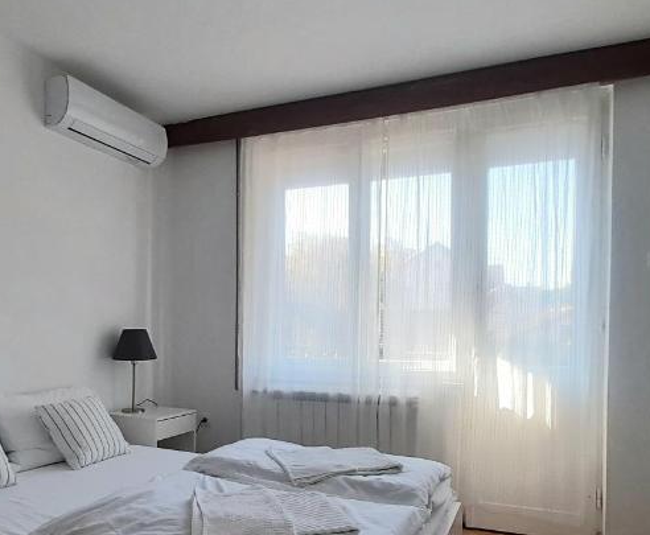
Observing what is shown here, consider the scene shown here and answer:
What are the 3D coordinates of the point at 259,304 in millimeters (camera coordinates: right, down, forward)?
(-485, 288, 3988)

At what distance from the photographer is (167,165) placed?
14.3ft

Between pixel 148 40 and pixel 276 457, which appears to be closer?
pixel 276 457

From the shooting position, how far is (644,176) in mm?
3262

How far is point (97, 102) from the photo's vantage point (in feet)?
11.0

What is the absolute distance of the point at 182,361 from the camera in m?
4.18

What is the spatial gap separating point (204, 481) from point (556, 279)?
2.37 metres

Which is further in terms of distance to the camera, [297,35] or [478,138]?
[478,138]

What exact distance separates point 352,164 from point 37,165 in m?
1.95

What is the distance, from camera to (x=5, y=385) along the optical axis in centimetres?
282

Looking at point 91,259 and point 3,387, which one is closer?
point 3,387

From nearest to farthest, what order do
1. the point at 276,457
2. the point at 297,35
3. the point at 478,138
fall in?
the point at 276,457 → the point at 297,35 → the point at 478,138

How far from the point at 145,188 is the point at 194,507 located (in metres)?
2.93

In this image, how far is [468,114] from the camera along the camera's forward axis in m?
3.64

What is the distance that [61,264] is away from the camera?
328cm

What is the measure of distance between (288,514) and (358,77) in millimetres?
2716

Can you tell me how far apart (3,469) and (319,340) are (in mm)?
2133

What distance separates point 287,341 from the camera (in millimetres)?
3900

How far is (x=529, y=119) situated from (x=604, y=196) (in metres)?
0.62

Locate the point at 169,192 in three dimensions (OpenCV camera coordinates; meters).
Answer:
(-1.22, -0.55, 4.34)

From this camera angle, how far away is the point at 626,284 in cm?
320

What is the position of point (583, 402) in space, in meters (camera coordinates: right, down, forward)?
(1.48, 0.80, 3.24)

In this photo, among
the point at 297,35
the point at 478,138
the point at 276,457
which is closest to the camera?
the point at 276,457
